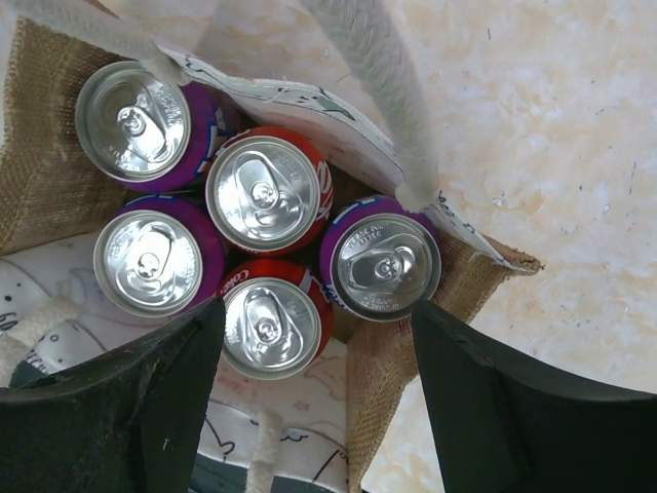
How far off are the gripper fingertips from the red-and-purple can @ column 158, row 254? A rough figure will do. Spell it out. Nine centimetres.
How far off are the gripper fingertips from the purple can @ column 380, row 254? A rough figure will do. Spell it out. Six centimetres.
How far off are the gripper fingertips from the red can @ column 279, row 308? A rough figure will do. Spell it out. Five centimetres.
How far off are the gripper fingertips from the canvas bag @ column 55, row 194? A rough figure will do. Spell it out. Fourteen centimetres.
